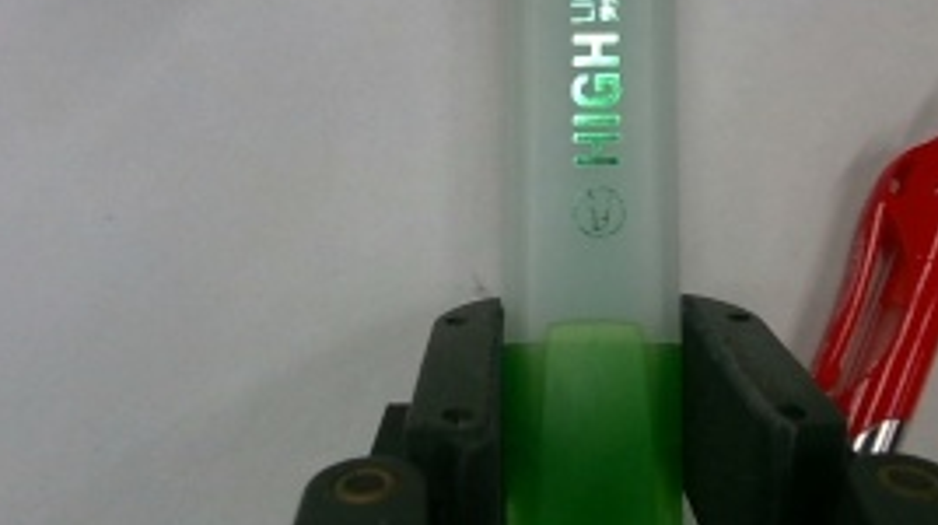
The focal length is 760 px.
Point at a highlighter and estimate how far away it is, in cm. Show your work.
Position in the image: (593, 362)
Endpoints: (505, 269), (673, 269)
Size in pixels = 673 - 505 = 168 px
True size ≈ 2.0 cm
Distance = focal length · true size / size in pixels = 760 · 2.0 / 168 = 9.0 cm
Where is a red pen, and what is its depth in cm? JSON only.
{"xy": [932, 194], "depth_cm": 11.0}
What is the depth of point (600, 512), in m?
0.08
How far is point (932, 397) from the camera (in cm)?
11.6
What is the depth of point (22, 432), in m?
0.11
